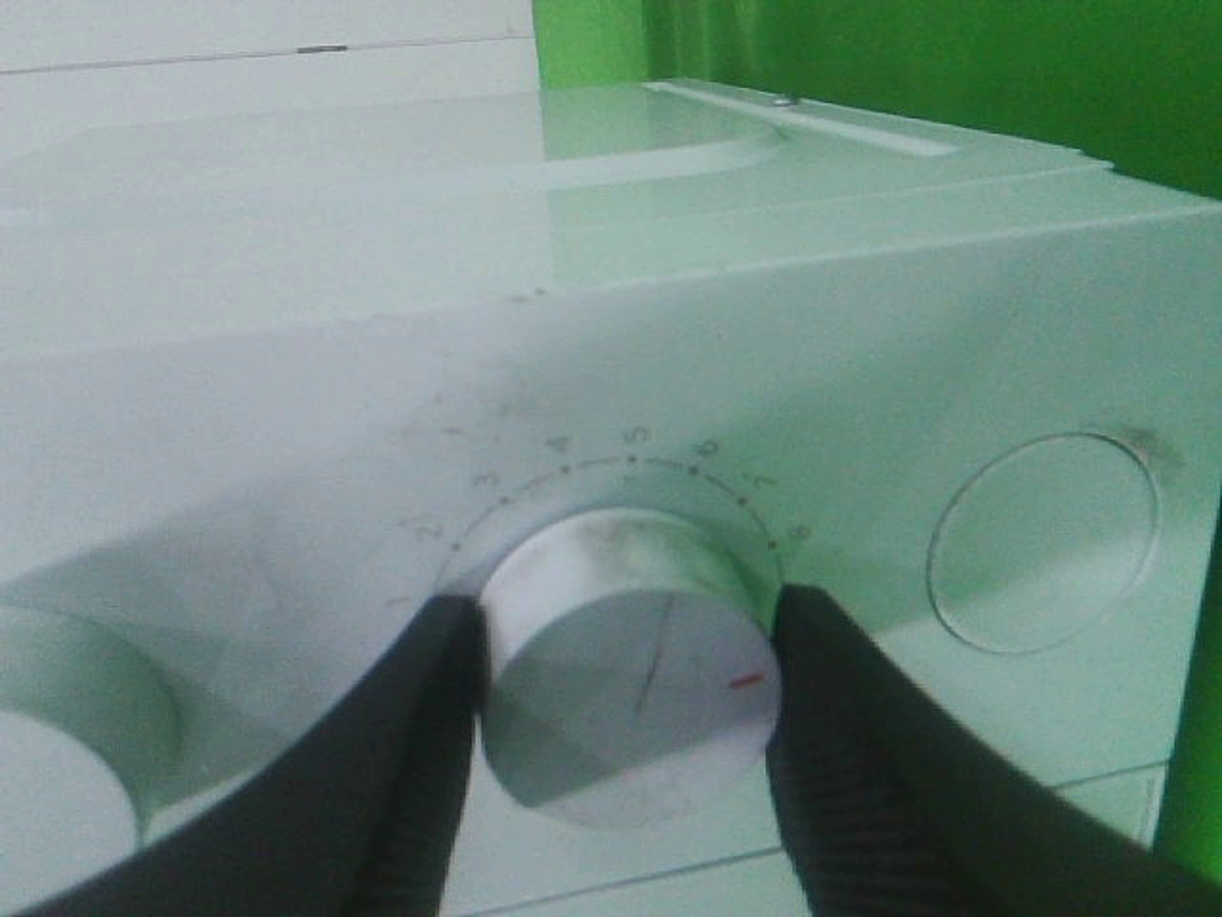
Measure the width of the round flat button @ (1041, 541) from the image. (Unit: millimeters) Tell me briefly. Answer: Maybe 35 mm.
How far is the round flat button @ (1041, 541) from me, looking through this camera? (Unit: millimeters) Tell me briefly. Answer: Estimated at 135 mm.
